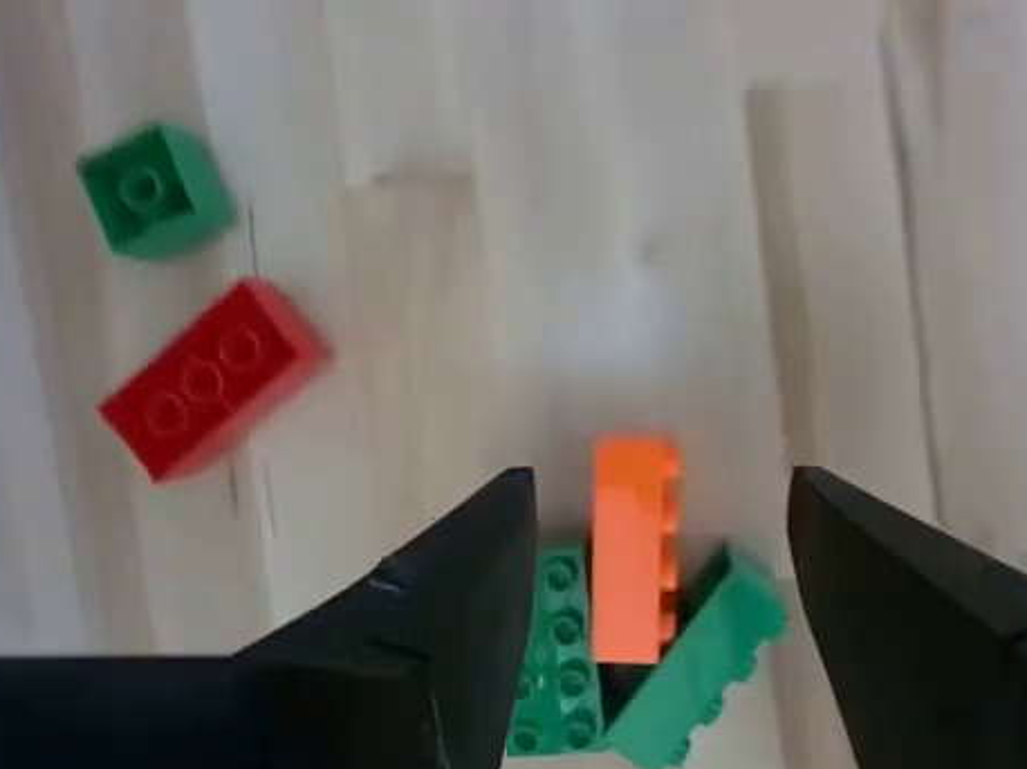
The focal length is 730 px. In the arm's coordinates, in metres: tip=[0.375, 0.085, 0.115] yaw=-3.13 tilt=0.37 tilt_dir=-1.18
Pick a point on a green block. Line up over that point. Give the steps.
Green block: at (158, 196)
Where the gripper would land: (701, 431)
Offset right in the picture ≈ -0.164 m
Offset up in the picture ≈ 0.072 m
Picture right, in the arm's axes = (cos(yaw), sin(yaw)) = (cos(-3.13), sin(-3.13)) = (-1.000, -0.012)
Picture up, in the arm's axes = (-sin(yaw), cos(yaw)) = (0.012, -1.000)
Move = offset right × picture right + offset up × picture up = -0.164 × (-1.000, -0.012) + 0.072 × (0.012, -1.000) = (0.165, -0.070) m
Goal = tip + move = (0.375, 0.085) + (0.165, -0.070) = (0.540, 0.015) m
Distance to move = √(0.165² + (-0.070)²) = 0.179 m
Lined up already (within 0.02 m)? 0.179 ≥ 0.02, so no
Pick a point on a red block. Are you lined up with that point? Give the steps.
Red block: at (247, 353)
Where the gripper would land: (701, 431)
Offset right in the picture ≈ -0.136 m
Offset up in the picture ≈ 0.025 m
Picture right, in the arm's axes = (cos(yaw), sin(yaw)) = (cos(-3.13), sin(-3.13)) = (-1.000, -0.012)
Picture up, in the arm's axes = (-sin(yaw), cos(yaw)) = (0.012, -1.000)
Move = offset right × picture right + offset up × picture up = -0.136 × (-1.000, -0.012) + 0.025 × (0.012, -1.000) = (0.136, -0.023) m
Goal = tip + move = (0.375, 0.085) + (0.136, -0.023) = (0.511, 0.062) m
Distance to move = √(0.136² + (-0.023)²) = 0.138 m
Lined up (within 0.02 m)? 0.138 ≥ 0.02, so no
